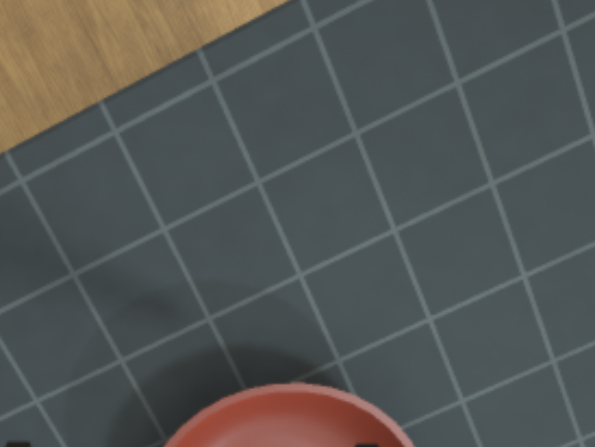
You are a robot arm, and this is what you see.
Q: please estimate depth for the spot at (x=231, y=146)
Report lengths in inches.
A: roughly 8.4 in
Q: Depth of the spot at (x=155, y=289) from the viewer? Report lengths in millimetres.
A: roughly 213 mm
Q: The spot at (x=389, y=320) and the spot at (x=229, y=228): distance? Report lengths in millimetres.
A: roughly 72 mm
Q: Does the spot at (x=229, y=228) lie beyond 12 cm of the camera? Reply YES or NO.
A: YES
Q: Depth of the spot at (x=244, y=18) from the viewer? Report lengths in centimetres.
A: roughly 111.3 cm
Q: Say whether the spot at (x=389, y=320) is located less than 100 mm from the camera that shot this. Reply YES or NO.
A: NO
